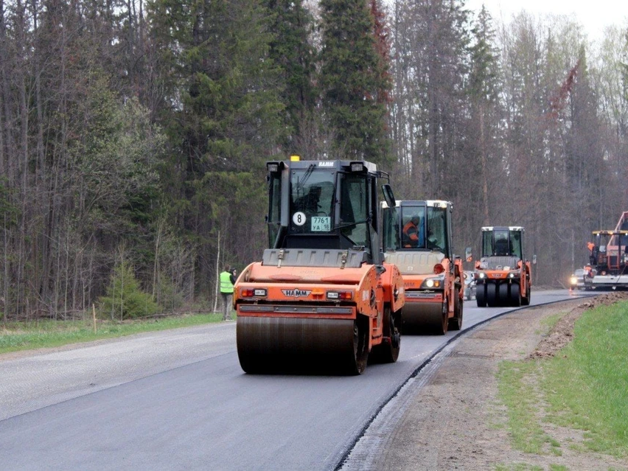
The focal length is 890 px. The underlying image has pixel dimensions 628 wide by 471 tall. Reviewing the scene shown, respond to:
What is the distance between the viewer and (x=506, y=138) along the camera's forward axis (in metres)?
69.2

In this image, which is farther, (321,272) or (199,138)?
(199,138)

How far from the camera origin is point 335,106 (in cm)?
5124

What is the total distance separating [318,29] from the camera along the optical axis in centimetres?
5191

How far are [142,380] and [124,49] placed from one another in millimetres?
37376

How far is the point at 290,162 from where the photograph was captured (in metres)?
14.4

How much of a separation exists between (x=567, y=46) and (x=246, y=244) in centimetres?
4312

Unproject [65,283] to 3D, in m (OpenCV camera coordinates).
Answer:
(-9.96, 1.92, 35.89)

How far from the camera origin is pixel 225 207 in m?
45.3

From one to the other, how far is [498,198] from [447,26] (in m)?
12.7

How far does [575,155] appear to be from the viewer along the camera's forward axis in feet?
249

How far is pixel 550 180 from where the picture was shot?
7231cm

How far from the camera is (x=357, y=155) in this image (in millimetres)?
51028

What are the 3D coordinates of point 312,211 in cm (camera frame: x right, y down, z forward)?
(-3, -39, 1444)

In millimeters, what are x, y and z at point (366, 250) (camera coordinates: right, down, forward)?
(852, 238, 14363)

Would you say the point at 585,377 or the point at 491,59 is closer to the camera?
the point at 585,377

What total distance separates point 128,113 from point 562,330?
24624 millimetres

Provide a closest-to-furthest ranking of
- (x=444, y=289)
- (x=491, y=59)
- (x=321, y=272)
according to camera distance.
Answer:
(x=321, y=272), (x=444, y=289), (x=491, y=59)

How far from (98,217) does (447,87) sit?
97.3ft

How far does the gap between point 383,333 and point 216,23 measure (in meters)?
34.4

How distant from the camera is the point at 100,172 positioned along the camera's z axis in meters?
38.8

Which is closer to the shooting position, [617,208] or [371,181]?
[371,181]

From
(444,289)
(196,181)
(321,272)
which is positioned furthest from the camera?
(196,181)
